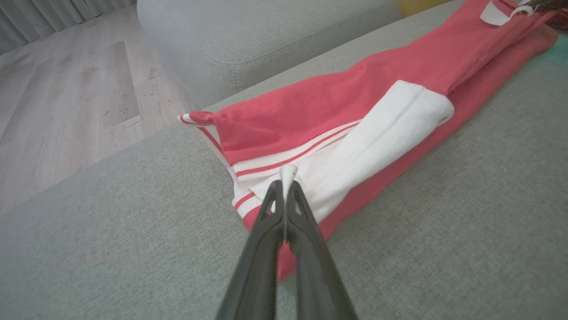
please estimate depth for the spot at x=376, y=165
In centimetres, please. 13
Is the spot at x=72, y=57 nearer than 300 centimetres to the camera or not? yes
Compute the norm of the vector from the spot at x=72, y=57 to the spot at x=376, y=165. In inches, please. 95
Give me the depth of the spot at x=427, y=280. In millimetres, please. 121
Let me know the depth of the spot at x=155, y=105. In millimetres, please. 983
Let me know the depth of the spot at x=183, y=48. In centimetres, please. 55
